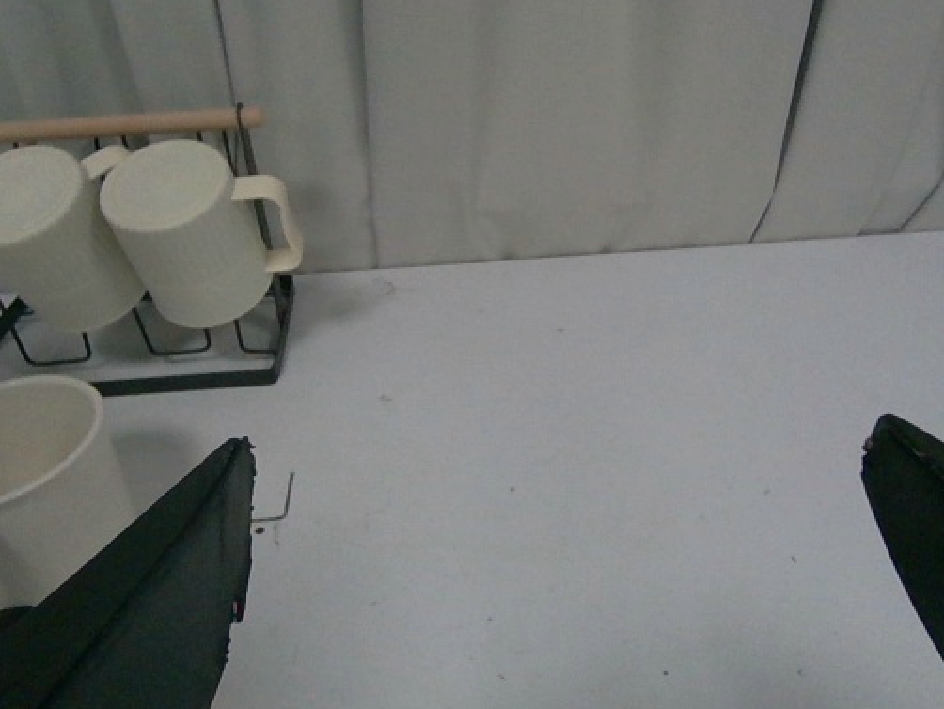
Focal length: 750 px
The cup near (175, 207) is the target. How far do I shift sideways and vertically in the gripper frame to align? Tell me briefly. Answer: You'd move 17.5 centimeters left and 11.0 centimeters down.
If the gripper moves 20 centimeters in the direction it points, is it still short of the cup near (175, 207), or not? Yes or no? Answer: Yes
